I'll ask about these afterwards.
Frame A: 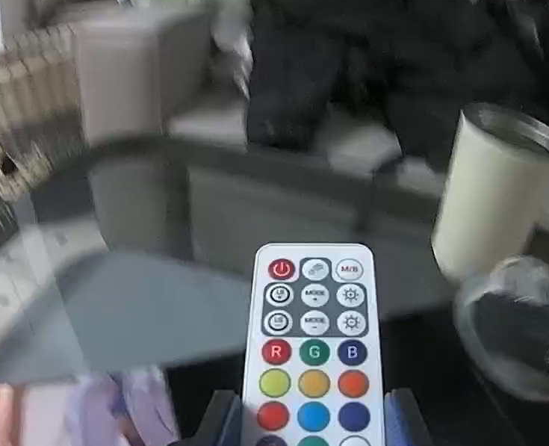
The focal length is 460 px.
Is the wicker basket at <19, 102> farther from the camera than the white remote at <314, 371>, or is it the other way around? The wicker basket.
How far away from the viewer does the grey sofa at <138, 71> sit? 70.4 cm.
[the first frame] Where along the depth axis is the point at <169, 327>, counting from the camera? 29.8 cm.
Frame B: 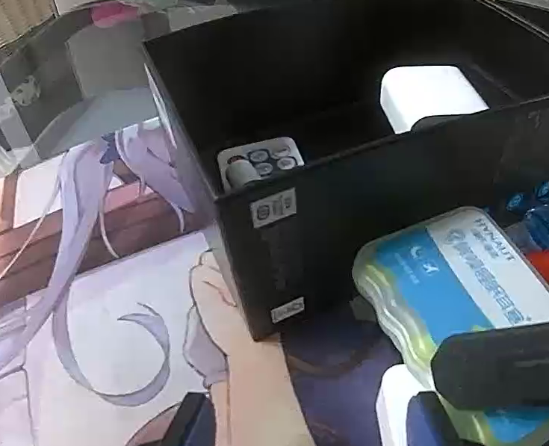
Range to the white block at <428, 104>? 17.9 cm.
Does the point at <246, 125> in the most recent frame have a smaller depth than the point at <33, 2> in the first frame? Yes.
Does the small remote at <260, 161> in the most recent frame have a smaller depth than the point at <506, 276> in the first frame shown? No.
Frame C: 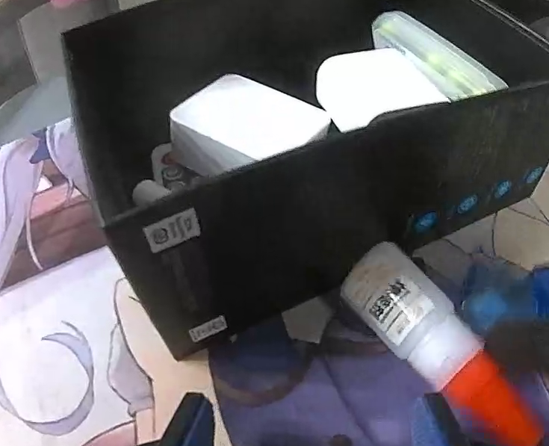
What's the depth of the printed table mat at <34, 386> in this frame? 14.3 cm.
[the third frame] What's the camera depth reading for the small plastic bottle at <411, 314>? 13.7 cm.
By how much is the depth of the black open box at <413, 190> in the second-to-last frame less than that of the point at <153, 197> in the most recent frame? 3.2 cm.
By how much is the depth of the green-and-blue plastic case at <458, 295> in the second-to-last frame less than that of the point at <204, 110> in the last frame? 5.7 cm.
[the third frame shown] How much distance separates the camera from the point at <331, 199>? 12.2 cm.
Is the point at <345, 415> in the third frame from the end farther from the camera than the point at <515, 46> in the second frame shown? No.
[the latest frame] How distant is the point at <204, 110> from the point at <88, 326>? 9.4 cm.
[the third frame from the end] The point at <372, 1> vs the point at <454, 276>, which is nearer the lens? The point at <454, 276>.
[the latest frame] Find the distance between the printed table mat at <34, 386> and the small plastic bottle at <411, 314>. 13.5 cm.
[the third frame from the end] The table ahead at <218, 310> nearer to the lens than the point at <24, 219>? Yes.
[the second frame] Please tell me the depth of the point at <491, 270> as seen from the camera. 12.8 cm.
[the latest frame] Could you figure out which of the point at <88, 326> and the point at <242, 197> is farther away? The point at <88, 326>.
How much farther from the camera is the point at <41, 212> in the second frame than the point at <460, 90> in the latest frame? 6.1 cm.
